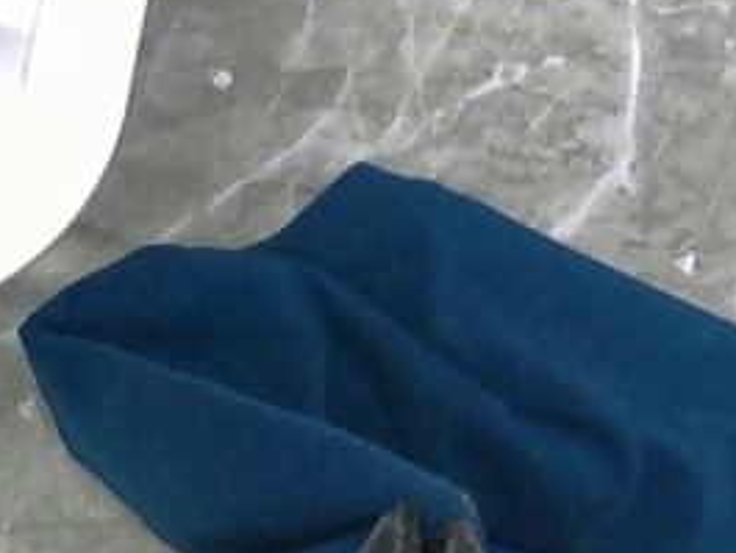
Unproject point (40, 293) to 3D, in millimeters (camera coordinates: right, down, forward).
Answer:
(-95, 6, 331)

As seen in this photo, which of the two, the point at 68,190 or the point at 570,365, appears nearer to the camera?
the point at 68,190

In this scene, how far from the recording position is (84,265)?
0.337 m

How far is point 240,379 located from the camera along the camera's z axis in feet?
1.054

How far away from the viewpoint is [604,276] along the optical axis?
364mm

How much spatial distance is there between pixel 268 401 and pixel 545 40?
0.558 feet

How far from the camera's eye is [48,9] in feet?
0.654

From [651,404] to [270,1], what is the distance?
0.593 feet

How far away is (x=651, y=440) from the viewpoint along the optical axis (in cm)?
33.8

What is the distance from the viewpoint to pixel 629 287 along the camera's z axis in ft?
1.202

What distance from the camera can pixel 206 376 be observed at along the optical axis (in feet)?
1.052

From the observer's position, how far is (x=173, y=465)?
0.296 m

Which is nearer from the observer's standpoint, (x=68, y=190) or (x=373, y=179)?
(x=68, y=190)

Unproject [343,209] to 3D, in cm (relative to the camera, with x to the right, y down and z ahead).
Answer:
(-0.7, -2.0, 35.0)

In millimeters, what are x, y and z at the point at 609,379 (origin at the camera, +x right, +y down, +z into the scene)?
(79, 34, 351)

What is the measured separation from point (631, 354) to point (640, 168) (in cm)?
7.8

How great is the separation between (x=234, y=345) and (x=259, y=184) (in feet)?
0.200

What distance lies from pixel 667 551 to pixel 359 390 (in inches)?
4.56

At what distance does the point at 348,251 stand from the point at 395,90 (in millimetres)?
65

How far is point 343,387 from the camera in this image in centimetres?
32.4
